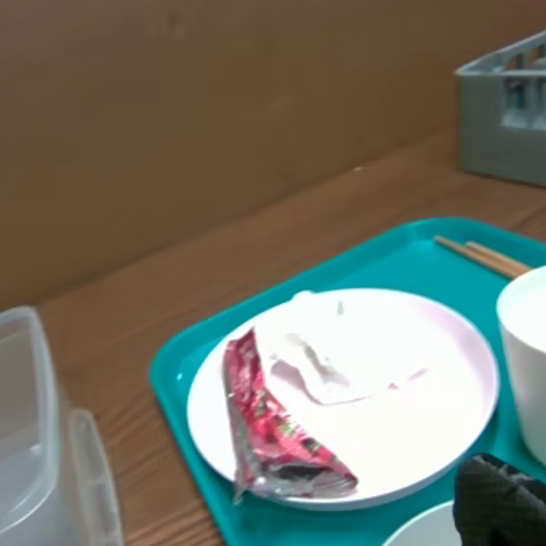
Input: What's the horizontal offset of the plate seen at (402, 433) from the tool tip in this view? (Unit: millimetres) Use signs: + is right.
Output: 109
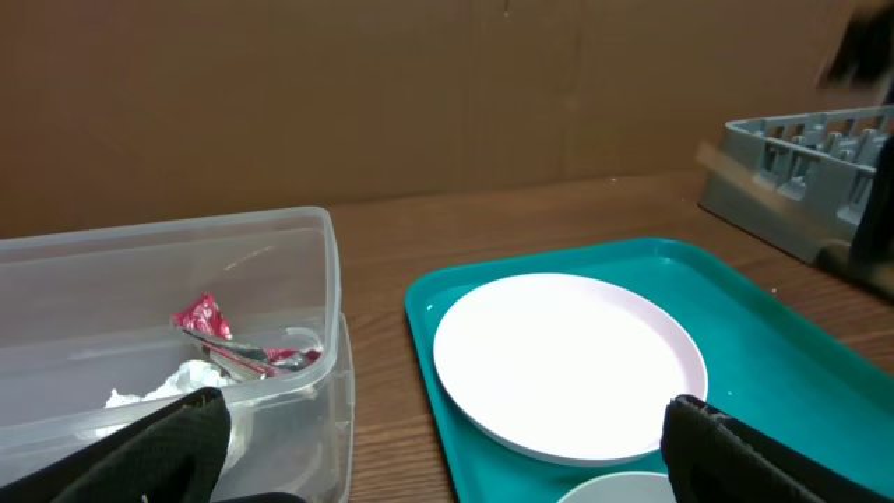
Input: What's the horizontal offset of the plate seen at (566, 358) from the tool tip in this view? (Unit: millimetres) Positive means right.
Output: 89
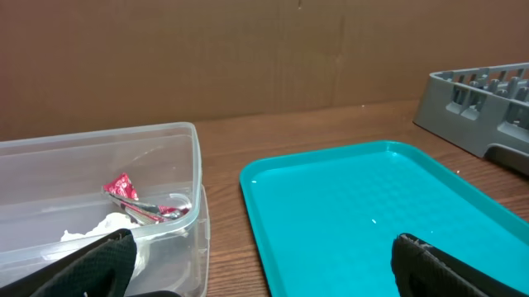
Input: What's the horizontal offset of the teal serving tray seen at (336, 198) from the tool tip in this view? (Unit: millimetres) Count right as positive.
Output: 98
